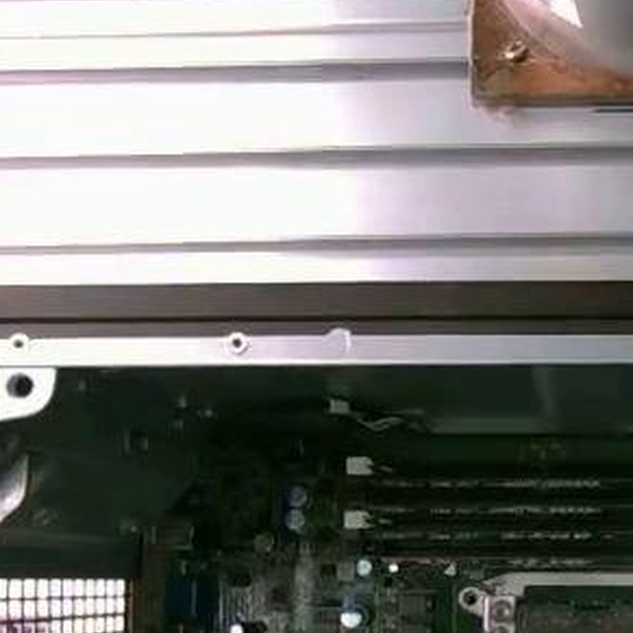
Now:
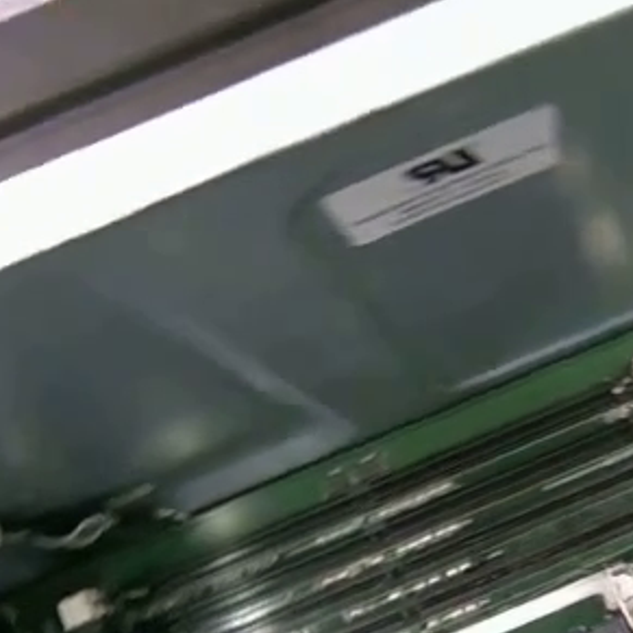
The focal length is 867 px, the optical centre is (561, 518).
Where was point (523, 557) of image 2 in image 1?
[623, 545]
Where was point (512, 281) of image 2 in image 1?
out of view
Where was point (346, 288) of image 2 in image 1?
[622, 375]
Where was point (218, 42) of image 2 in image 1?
out of view
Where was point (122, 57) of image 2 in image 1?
[624, 309]
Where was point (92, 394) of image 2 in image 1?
[476, 374]
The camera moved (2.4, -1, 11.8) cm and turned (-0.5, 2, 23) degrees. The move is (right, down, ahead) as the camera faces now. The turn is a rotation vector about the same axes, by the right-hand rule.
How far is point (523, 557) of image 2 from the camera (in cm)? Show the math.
Same point in image 1: (623, 545)
Lens distortion: small
Without the rotation = (623, 545) rotated by (0.5, -2, -23) degrees = (598, 517)
Disparity in x = 598 − 523 = 75 px
Pixels from centre = 598 − 561 = 37 px
Depth = (focal length × move right − pixels from centre × move ahead) ÷ disparity = (867 × 2.4 − 37 × 11.8) ÷ 75 = (2080.8 − 436.6) ÷ 75 = 1644.2 ÷ 75 = 21.9 cm
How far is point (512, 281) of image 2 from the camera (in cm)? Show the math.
Same point in image 1: out of view, so can't triangulate
Depth by eye ≈ 15.7 cm
